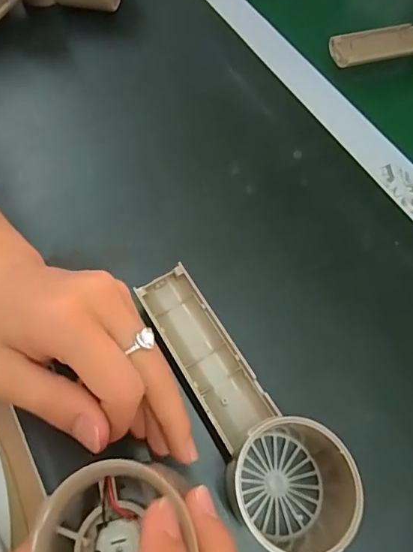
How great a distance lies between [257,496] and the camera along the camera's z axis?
264mm

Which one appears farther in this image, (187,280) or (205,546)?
(187,280)

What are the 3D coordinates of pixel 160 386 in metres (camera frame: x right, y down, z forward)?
(-0.021, 0.046, 0.200)

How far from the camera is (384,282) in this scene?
1.060 feet

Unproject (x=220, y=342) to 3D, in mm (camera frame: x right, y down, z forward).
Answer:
(7, 37, 272)

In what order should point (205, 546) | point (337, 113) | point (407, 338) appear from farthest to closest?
point (337, 113)
point (407, 338)
point (205, 546)

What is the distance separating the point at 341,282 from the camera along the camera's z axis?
1.063ft

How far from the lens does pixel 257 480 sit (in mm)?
267

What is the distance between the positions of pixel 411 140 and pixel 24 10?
1.335 feet

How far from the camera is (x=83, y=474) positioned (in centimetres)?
16.9

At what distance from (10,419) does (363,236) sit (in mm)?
386

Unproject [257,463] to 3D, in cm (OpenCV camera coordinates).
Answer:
(2.7, 10.2, 27.0)

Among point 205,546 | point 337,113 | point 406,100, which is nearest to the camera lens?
point 205,546

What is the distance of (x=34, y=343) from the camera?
18.4 centimetres

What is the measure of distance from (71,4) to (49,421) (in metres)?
0.390

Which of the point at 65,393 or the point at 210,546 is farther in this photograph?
the point at 65,393

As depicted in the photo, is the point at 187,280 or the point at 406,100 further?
the point at 406,100

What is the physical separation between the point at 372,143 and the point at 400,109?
0.375 ft

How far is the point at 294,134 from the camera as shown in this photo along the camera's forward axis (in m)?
0.368

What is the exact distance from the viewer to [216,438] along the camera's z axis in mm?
249

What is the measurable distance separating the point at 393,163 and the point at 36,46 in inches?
13.13

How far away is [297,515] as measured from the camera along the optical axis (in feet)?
0.866

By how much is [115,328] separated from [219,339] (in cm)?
9.3
